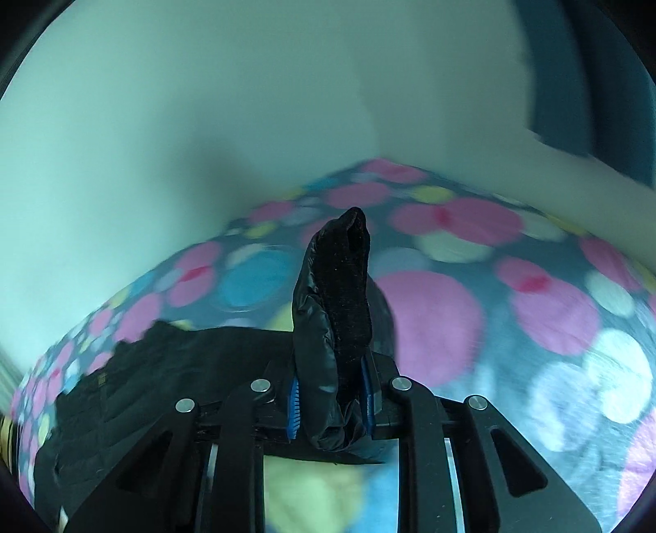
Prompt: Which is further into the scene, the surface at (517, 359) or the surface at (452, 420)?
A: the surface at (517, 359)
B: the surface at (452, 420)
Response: A

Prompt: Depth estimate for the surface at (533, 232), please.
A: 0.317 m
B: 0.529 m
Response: A

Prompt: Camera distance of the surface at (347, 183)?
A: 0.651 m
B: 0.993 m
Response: A

